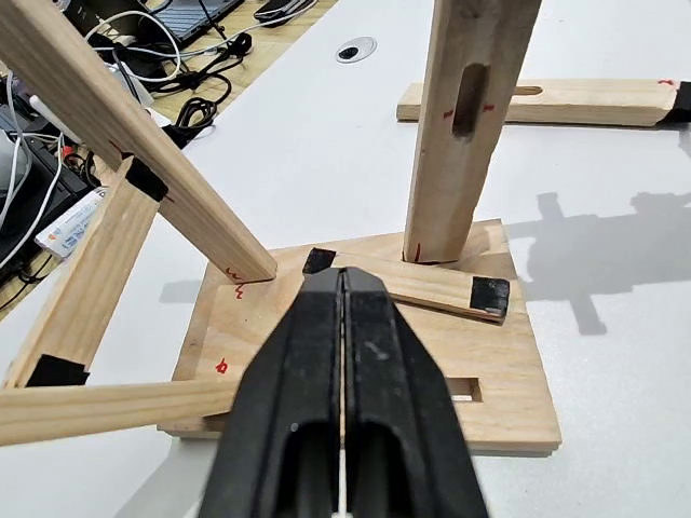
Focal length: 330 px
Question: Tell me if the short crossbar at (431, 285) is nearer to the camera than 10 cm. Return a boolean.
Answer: false

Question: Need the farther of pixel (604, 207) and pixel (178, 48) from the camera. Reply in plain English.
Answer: Pixel (178, 48) is the farther one.

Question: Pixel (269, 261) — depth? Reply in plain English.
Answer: 24.7 cm from the camera.

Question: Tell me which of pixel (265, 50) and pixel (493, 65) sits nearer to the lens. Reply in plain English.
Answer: Pixel (493, 65), by the look of it.

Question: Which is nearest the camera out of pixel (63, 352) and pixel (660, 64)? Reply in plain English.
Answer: Going with pixel (63, 352).

